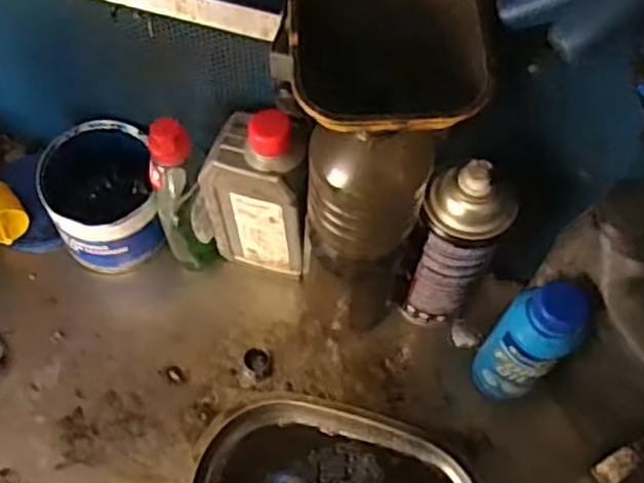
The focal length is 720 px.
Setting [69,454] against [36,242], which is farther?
[36,242]

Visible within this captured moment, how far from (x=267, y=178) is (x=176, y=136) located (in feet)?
0.260

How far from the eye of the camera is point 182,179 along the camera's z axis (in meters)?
0.607

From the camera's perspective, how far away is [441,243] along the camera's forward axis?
49.9 centimetres

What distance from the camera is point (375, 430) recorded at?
0.560m

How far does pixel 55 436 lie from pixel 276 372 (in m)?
0.186

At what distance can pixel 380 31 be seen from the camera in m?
0.386

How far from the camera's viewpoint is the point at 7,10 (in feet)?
1.792

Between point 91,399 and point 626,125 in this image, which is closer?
point 626,125

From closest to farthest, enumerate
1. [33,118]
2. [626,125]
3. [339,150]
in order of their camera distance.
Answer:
1. [339,150]
2. [626,125]
3. [33,118]

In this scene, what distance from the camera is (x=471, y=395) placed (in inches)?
23.40

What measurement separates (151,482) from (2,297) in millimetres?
226

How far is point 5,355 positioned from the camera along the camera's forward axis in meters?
0.601

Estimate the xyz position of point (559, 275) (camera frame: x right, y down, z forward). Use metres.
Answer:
(0.164, 0.023, 0.513)

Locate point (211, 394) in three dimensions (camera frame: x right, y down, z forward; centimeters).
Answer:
(-9.1, 12.6, 58.7)

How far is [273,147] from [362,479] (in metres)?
0.242

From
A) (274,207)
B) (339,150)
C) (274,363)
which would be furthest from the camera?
(274,363)

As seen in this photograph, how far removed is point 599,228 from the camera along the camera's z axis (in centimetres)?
46.5

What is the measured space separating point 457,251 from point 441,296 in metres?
0.068

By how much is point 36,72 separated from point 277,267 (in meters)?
0.268

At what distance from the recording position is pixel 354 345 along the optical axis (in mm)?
608

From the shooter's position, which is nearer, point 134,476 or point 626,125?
point 626,125

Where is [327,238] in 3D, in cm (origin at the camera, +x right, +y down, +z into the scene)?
(0.3, -0.2, 48.4)
